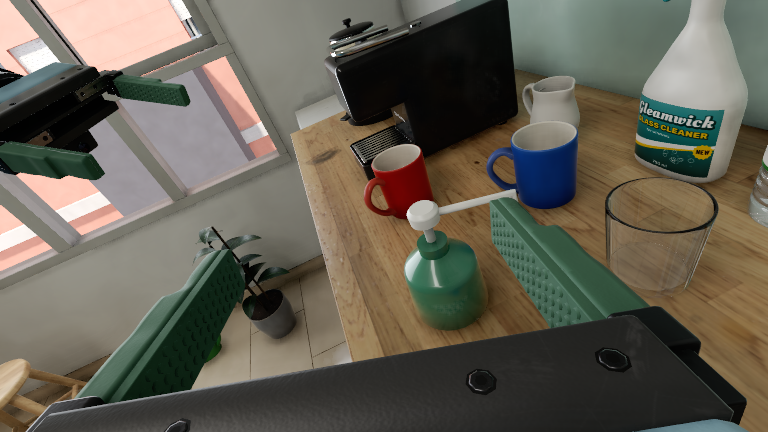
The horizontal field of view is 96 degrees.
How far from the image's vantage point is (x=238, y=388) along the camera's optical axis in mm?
63

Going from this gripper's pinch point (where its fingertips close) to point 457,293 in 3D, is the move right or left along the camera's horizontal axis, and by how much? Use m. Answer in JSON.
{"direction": "right", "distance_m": 0.083}

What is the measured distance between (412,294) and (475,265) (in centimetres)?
7.4

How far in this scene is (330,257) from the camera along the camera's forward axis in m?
0.550

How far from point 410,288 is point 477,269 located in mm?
73

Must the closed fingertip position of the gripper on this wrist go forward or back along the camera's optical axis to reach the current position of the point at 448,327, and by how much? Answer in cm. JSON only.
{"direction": "forward", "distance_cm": 22.6}

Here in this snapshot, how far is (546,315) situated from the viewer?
10.6 centimetres

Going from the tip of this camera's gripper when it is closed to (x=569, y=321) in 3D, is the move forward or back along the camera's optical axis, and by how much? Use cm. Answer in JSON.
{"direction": "back", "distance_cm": 6.2}

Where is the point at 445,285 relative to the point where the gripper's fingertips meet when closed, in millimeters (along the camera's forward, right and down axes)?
(195, 70, 57)

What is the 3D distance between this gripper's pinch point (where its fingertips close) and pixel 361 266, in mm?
365

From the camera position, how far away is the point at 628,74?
617 millimetres

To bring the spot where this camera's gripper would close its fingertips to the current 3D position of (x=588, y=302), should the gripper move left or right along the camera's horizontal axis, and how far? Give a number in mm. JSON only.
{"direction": "right", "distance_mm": 58}

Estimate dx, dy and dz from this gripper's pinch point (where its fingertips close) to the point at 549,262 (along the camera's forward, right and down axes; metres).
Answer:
(-0.051, 0.057, 0.001)

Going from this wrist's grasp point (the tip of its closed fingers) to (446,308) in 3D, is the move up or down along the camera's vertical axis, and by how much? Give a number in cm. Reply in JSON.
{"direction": "down", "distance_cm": 8.3}

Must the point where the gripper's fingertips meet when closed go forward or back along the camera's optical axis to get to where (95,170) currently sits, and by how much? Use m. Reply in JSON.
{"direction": "forward", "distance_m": 0.124}

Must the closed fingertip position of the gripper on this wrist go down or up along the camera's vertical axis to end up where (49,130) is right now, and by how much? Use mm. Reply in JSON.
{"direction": "up", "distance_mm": 90}

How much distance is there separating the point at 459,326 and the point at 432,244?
9.7 centimetres

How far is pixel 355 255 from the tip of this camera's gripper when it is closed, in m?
0.387

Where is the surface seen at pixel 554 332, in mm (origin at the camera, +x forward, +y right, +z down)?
(62, 30, 20)

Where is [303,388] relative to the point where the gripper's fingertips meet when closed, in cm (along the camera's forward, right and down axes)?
(-9.1, -0.5, 1.8)
